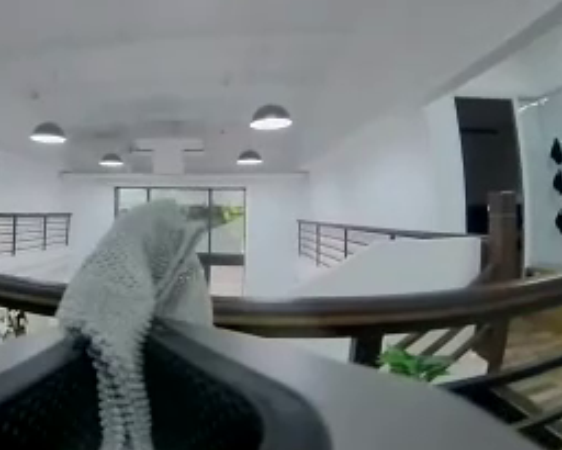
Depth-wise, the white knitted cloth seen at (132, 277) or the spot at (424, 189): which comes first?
the white knitted cloth seen at (132, 277)

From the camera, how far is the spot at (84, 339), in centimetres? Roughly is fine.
8cm

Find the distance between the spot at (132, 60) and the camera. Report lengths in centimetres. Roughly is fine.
354cm

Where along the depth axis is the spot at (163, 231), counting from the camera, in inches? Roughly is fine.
4in

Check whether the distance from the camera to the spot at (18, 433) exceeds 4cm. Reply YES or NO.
YES

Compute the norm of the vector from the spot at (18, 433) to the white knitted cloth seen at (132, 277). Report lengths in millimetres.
54mm

